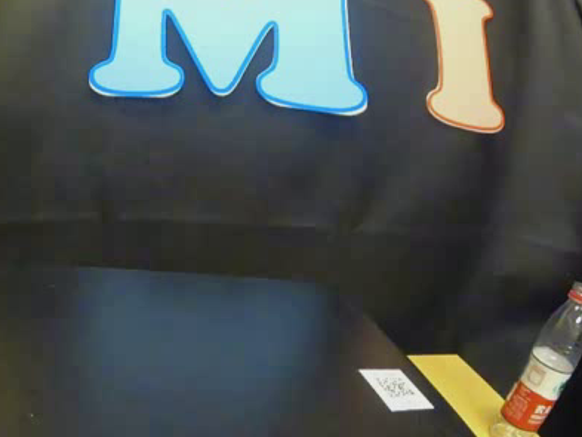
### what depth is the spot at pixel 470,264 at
30.2 inches

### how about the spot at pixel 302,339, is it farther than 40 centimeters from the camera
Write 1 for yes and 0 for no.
0

